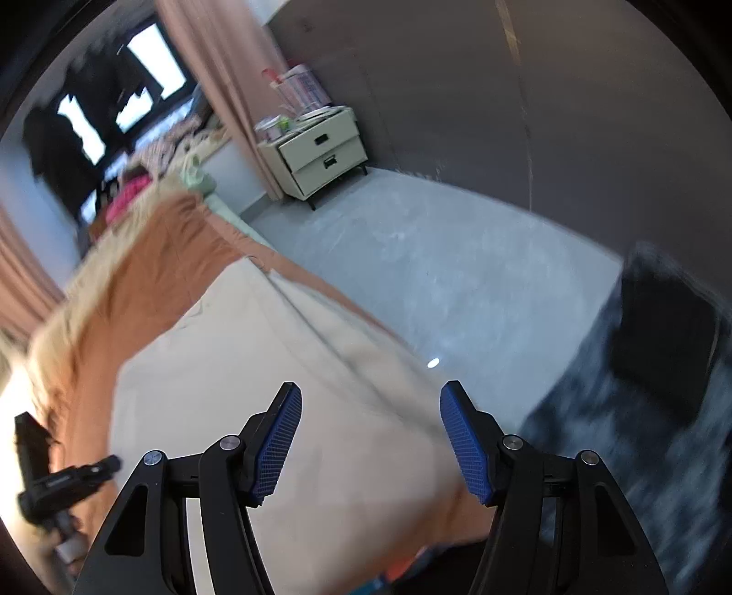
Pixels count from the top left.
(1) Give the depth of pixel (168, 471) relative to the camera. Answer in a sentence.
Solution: Relative to the camera, pixel (168, 471) sits at a depth of 5.9cm.
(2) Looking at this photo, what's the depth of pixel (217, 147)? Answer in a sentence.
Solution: The depth of pixel (217, 147) is 126.5cm.
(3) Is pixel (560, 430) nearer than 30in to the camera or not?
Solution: yes
